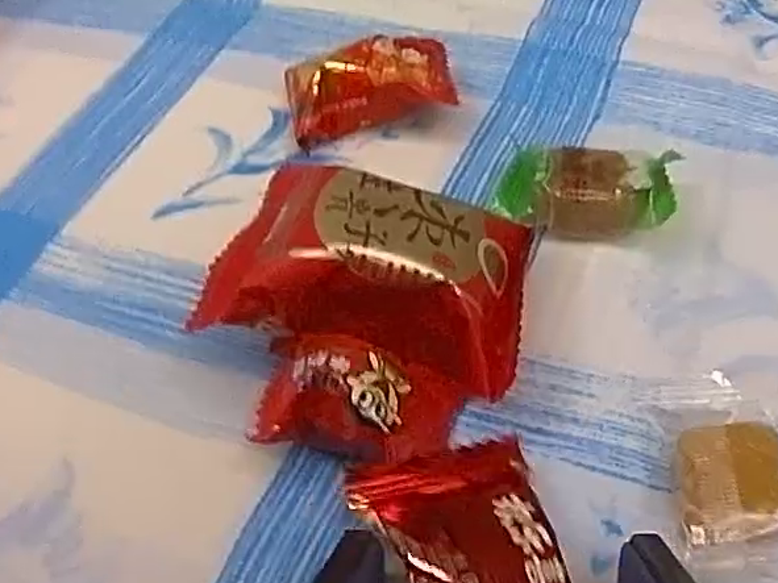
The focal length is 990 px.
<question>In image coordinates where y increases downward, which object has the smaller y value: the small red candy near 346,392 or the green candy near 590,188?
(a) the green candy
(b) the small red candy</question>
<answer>a</answer>
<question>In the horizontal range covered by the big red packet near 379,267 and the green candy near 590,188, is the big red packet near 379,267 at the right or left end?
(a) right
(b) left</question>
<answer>b</answer>
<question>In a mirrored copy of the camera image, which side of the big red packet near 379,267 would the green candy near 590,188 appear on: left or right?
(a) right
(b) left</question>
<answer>b</answer>
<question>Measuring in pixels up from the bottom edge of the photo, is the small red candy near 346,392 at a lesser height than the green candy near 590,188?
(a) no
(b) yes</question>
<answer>b</answer>
